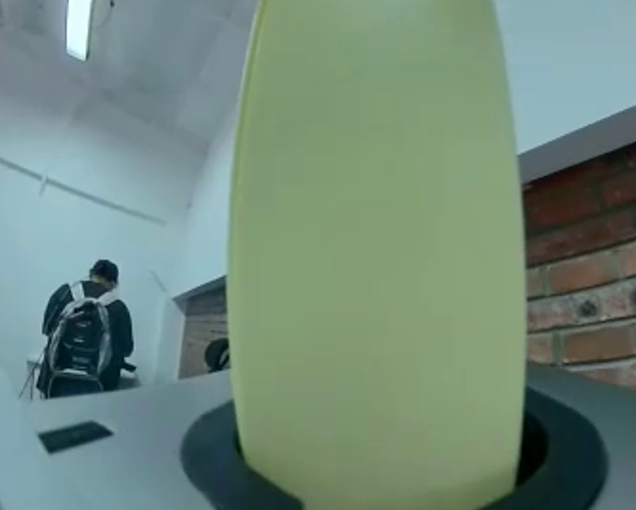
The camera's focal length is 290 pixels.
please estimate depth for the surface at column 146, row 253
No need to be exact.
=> 2.69m.
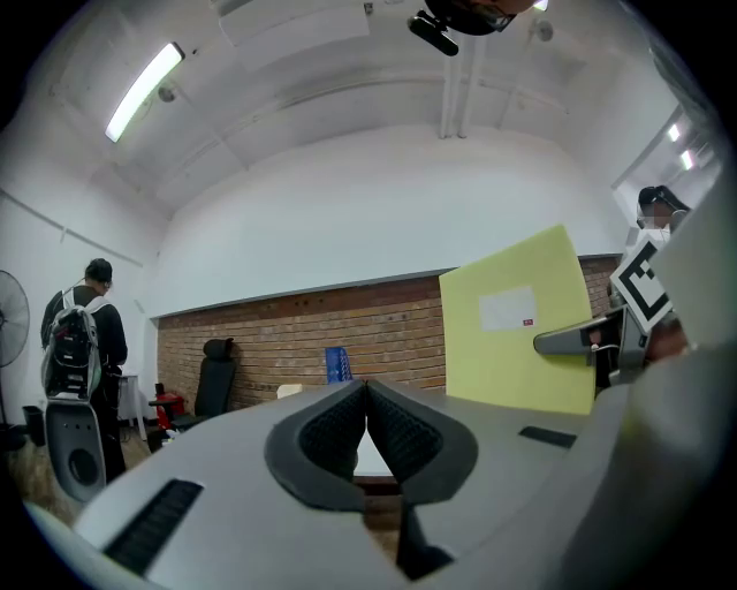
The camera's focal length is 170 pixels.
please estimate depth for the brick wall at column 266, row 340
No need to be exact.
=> 1.14m.
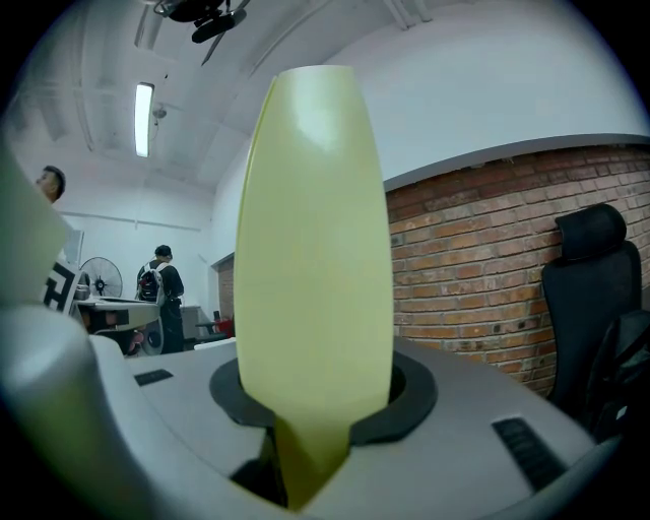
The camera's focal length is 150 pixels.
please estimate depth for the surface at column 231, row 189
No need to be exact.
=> 1.84m.
